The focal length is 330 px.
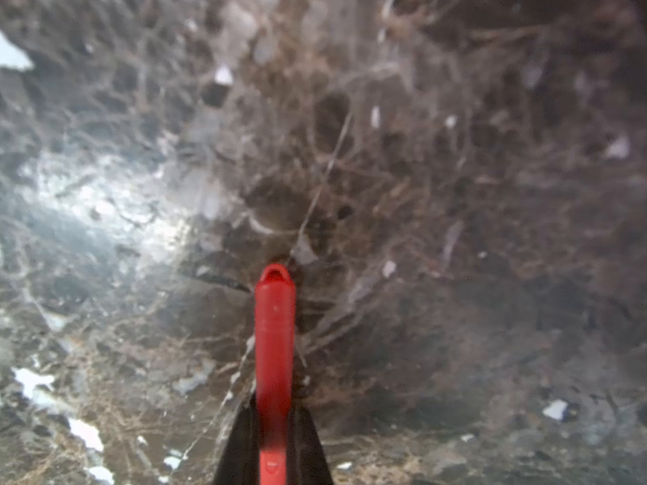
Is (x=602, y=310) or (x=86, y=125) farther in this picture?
(x=602, y=310)

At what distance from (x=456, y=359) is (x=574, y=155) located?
0.162ft

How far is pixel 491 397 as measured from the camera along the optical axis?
0.321 feet

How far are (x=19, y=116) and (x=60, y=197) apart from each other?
0.052 feet

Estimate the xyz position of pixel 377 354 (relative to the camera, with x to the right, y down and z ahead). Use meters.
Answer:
(0.013, 0.027, 0.087)

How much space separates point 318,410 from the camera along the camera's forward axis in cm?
9.5

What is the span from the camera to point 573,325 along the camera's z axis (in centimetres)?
8.9

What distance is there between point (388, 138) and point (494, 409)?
0.079 m

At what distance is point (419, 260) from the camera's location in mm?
77

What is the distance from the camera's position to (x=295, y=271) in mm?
74

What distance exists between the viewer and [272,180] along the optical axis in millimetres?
65

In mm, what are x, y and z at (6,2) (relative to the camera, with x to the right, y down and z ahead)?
(-53, -38, 46)

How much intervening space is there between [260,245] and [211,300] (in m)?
0.019

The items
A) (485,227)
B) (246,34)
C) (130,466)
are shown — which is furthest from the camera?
(130,466)

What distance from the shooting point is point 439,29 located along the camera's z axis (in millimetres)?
58

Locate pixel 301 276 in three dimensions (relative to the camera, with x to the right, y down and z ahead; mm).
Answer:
(-6, 7, 75)

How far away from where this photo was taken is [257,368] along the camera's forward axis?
0.268 ft

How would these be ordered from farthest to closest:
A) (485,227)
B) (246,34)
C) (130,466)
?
(130,466)
(485,227)
(246,34)

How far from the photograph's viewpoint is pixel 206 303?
0.248 ft

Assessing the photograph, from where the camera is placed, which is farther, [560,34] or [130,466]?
[130,466]

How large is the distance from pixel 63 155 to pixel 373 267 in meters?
0.069
